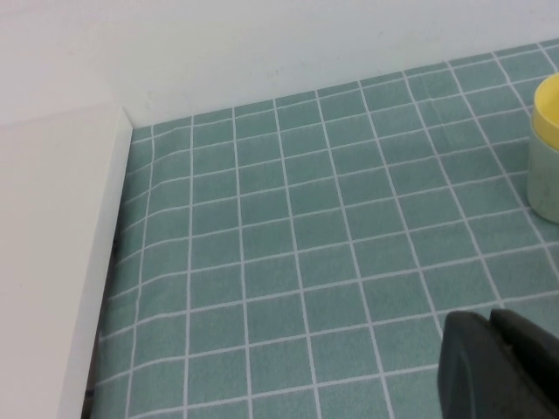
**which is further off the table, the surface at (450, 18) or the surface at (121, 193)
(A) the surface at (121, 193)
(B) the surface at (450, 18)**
B

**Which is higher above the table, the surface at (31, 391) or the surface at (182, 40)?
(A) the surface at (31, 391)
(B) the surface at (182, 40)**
B

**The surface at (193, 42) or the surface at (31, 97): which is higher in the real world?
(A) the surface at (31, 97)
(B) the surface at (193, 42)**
B

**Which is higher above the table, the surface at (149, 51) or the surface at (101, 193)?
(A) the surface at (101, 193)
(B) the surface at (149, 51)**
B

